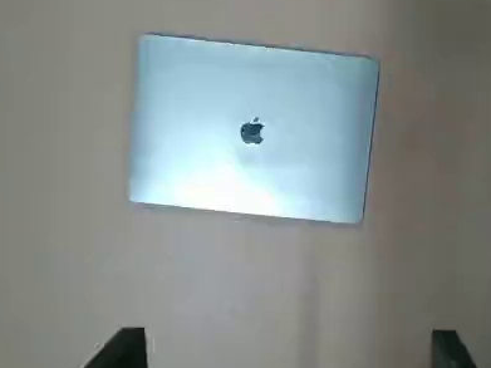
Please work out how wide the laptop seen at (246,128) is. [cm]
21.3 cm.

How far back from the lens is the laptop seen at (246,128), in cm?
62.5 cm.

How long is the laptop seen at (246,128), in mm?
305 mm.

